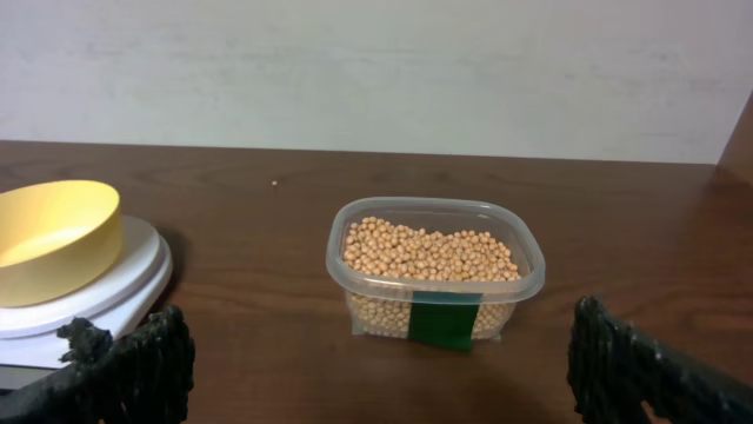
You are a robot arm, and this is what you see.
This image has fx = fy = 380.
How far does the arm still need to advance before the fingertips are even with the tub near column 377, row 311? Roughly is fine.
15 cm
